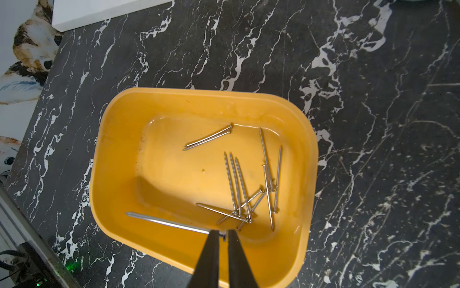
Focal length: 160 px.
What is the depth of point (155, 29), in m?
0.28
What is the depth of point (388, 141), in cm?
17.0
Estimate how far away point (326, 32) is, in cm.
19.8
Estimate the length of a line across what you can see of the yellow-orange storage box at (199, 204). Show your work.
Actual size ≈ 13.9 cm
Opposite edges: (189, 273), (218, 91)
Apparent size = √((218 − 189)² + (273 − 91)²) = 184 px
